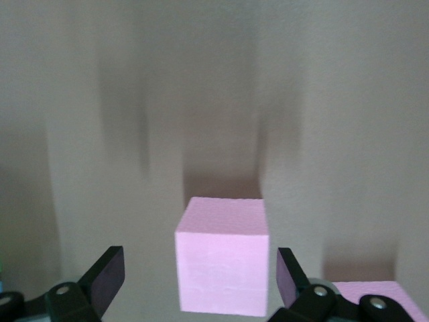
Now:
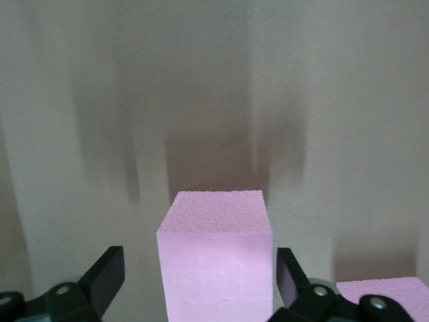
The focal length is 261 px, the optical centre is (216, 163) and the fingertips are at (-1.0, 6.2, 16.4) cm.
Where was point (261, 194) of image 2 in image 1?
[262, 202]
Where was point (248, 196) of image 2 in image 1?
[251, 204]
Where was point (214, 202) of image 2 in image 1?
[222, 207]
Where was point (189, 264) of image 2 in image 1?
[200, 258]
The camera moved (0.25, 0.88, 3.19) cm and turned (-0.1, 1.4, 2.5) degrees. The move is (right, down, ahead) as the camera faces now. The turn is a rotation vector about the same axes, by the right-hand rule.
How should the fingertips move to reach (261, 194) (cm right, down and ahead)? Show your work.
Match in image 1: (262, 202)
Lens distortion: small
With the camera's turn undone = (262, 202) rotated by (0.1, -1.4, -2.5) degrees = (257, 199)
Shift in y = 199 - 194 = 5 px, too small to triangulate
Estimated depth: about 17.9 cm
Right of the camera = (x - centre x) * depth / focal length = (261 - 216) * 17.9 / 261 = 3.1 cm
Down from the camera = (y - centre y) * depth / focal length = (194 - 163) * 17.9 / 261 = 2.1 cm
Offset = (right, down, depth) - fingertips = (3.1, 2.1, 17.9) - (-1.0, 6.2, 16.4) = (4.1, -4.1, 1.5) cm
Is that point where the fingertips would close? no
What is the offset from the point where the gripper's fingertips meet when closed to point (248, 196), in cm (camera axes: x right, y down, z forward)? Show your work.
Match in image 1: (251, 204)
Lens distortion: small
With the camera's turn undone = (251, 204) rotated by (0.1, -1.4, -2.5) degrees = (246, 202)
Shift in y = 202 - 196 = 6 px, too small to triangulate
Estimated depth: about 17.6 cm
Right of the camera = (x - centre x) * depth / focal length = (248 - 216) * 17.6 / 261 = 2.2 cm
Down from the camera = (y - centre y) * depth / focal length = (196 - 163) * 17.6 / 261 = 2.2 cm
Offset = (right, down, depth) - fingertips = (2.2, 2.2, 17.6) - (-1.0, 6.2, 16.4) = (3.2, -4.0, 1.2) cm
Is that point where the fingertips would close? no
